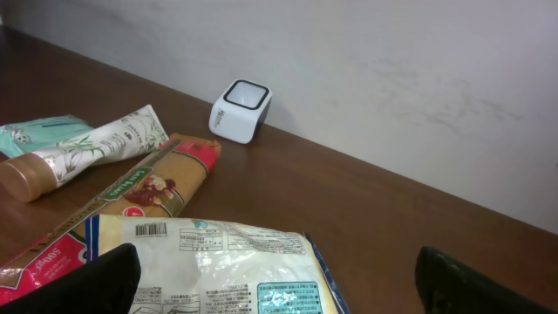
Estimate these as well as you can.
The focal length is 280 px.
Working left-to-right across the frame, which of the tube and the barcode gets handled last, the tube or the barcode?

The barcode

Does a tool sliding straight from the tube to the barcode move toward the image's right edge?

Yes

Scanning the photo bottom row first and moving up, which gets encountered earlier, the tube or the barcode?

The barcode

